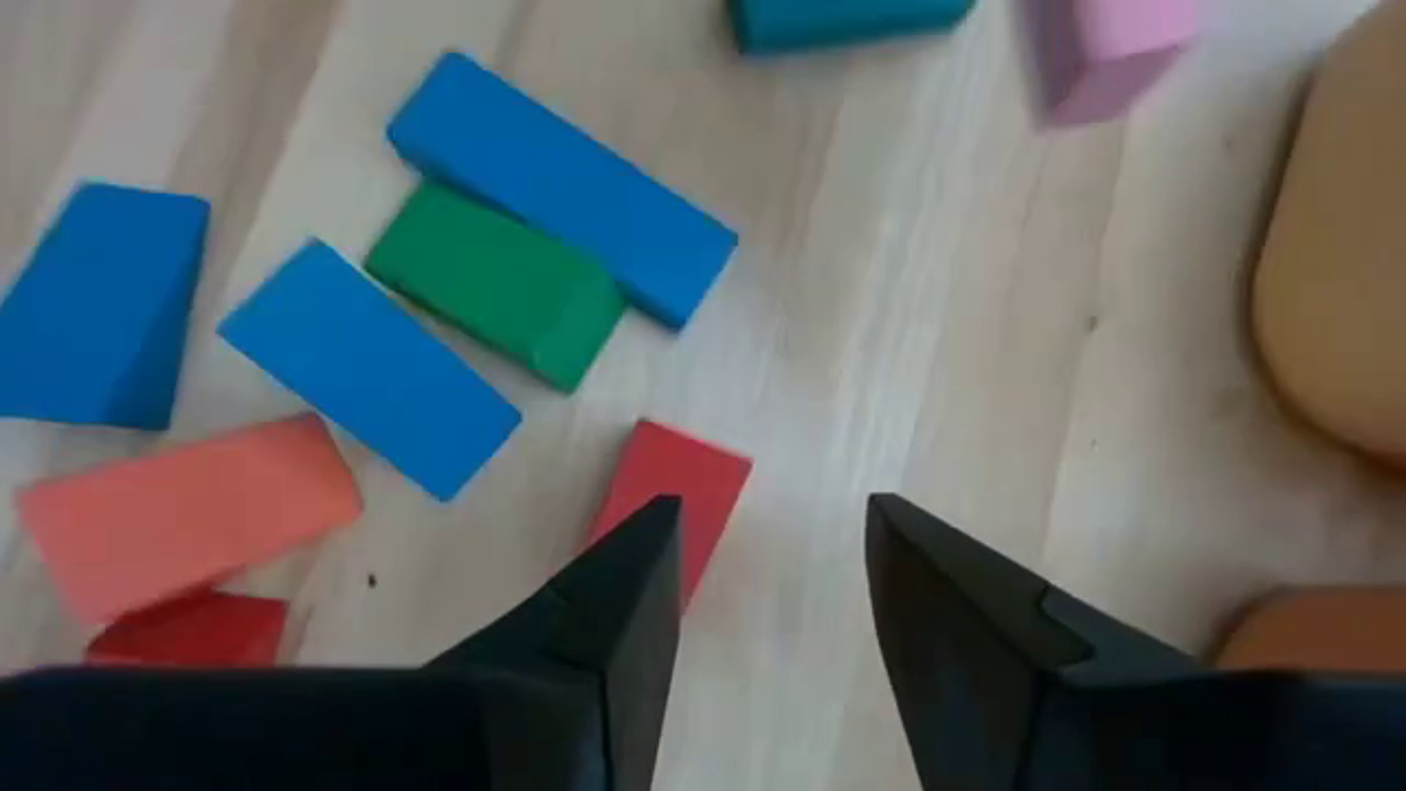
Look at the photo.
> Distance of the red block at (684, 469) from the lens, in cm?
About 16.9 centimeters from the camera.
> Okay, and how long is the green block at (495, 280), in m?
Somewhere around 0.062 meters.
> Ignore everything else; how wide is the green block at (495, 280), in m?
The green block at (495, 280): about 0.030 meters.
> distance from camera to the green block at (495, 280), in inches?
The camera is 6.9 inches from the green block at (495, 280).
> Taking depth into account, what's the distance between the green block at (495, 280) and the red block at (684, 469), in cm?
It comes to 6.6 centimeters.
